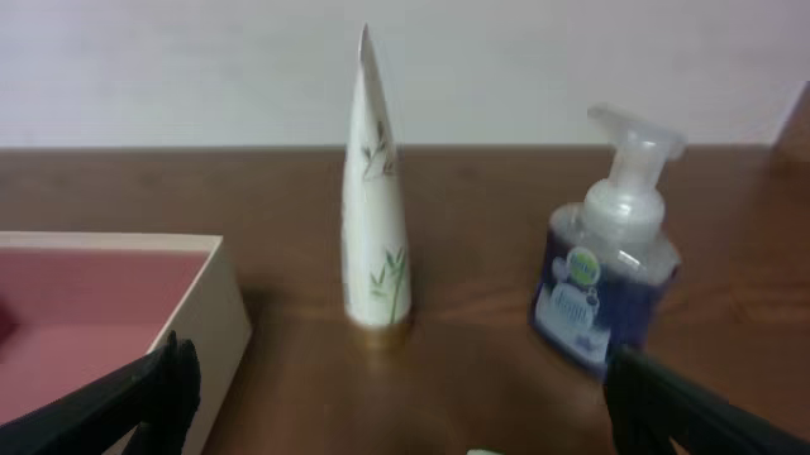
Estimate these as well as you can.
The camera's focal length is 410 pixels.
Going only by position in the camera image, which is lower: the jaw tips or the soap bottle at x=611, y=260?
The jaw tips.

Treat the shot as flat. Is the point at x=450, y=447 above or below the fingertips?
Below.

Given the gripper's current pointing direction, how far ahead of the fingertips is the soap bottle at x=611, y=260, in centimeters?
Approximately 13.3 centimeters.

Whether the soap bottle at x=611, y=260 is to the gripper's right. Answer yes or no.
Yes.

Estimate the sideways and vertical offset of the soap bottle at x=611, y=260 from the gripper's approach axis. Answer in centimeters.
11.9 centimeters to the right, 4.4 centimeters down.

